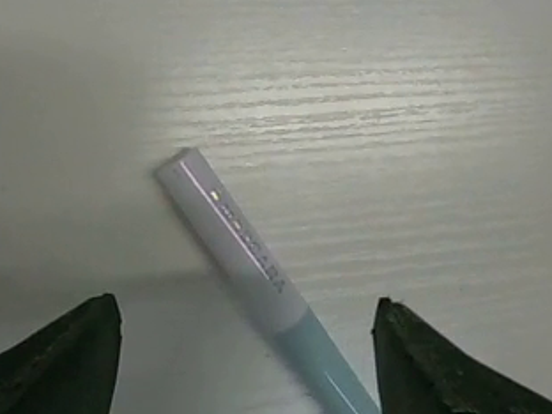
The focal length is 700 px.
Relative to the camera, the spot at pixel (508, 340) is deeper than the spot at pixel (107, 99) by 4 cm.
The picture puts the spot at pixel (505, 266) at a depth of 22 cm.
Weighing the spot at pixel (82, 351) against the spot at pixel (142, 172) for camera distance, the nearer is the spot at pixel (82, 351).
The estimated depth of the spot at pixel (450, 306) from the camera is 22 cm.
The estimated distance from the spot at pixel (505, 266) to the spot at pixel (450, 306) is 2 cm.
